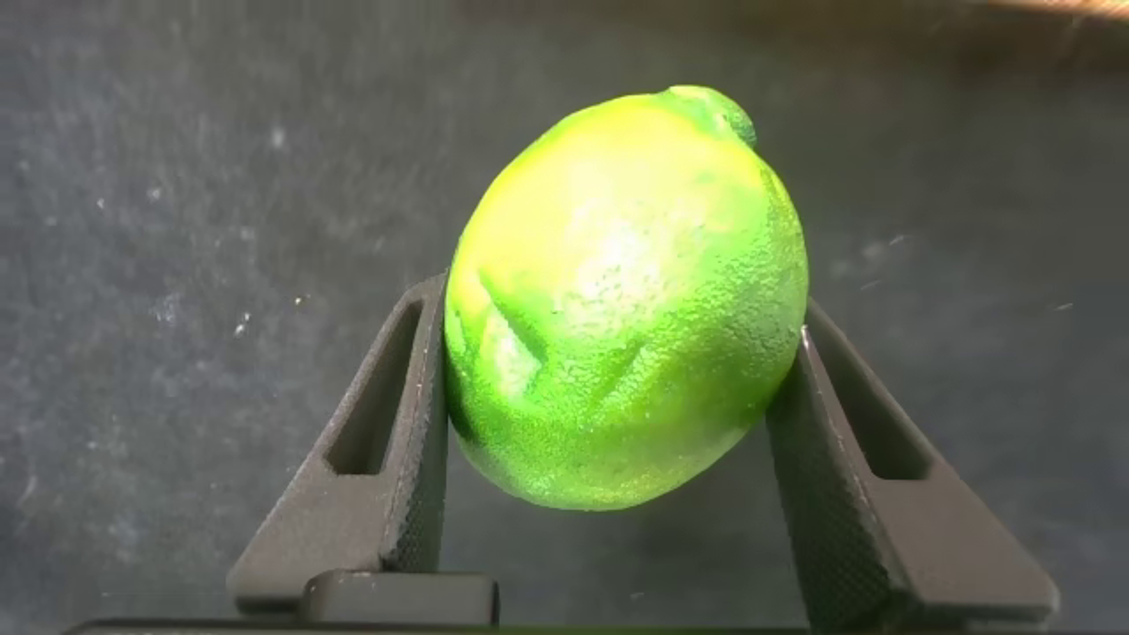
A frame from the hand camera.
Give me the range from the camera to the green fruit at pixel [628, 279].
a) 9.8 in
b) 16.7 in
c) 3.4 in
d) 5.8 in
c
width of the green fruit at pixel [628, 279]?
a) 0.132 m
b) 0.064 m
b
